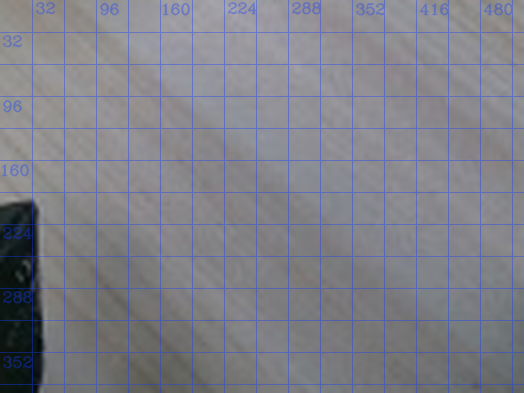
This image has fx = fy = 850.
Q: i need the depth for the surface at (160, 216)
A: 4.8 inches
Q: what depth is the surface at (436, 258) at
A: 4.6 inches
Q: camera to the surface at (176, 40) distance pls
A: 5.2 inches
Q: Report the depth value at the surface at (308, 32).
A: 5.1 inches
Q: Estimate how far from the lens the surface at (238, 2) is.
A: 5.2 inches
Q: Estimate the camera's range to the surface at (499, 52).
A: 5.1 inches
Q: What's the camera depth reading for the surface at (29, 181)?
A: 4.9 inches
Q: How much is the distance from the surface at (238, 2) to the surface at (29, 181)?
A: 1.7 inches
